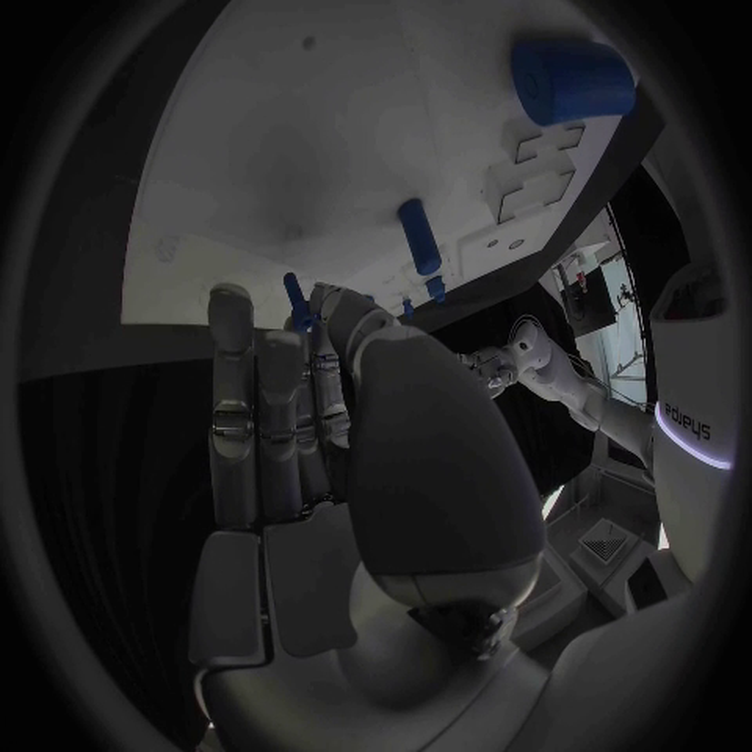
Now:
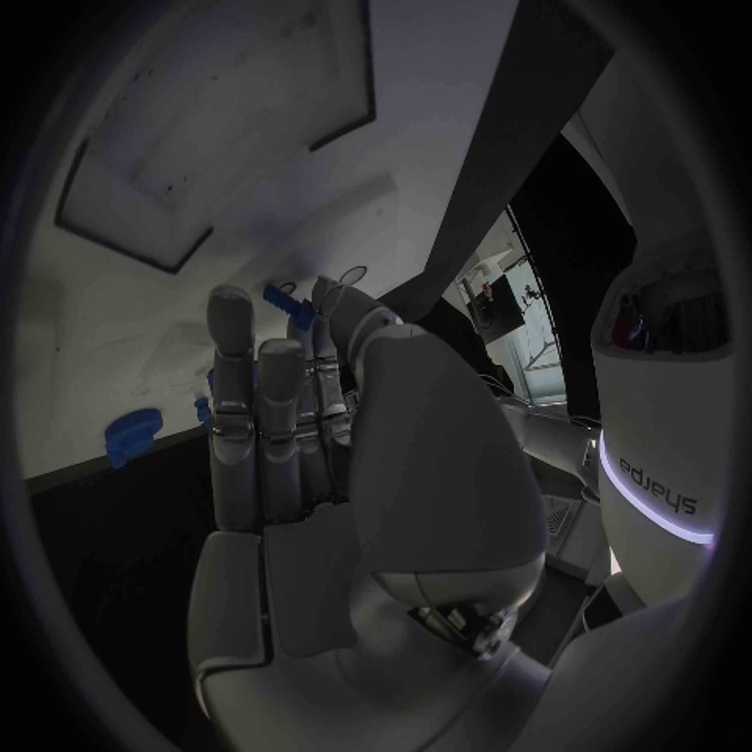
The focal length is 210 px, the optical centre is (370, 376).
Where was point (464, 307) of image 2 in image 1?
[558, 294]
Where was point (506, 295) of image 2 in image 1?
[600, 289]
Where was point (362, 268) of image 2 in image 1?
[521, 243]
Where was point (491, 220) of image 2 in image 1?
[588, 223]
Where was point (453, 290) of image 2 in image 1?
[549, 275]
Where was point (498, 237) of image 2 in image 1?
[596, 228]
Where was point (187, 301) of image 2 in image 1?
[460, 235]
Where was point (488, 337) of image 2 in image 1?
[578, 330]
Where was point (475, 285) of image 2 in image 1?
[570, 273]
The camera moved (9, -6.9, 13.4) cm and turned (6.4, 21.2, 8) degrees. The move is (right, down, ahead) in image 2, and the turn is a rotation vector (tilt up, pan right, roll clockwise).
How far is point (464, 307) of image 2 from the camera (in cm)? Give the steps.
Same point in image 1: (558, 294)
Lens distortion: too large to triangulate
Estimated depth: about 157.0 cm
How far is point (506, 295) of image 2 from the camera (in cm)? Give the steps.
Same point in image 1: (600, 289)
Lens distortion: too large to triangulate
Estimated depth: about 134.1 cm
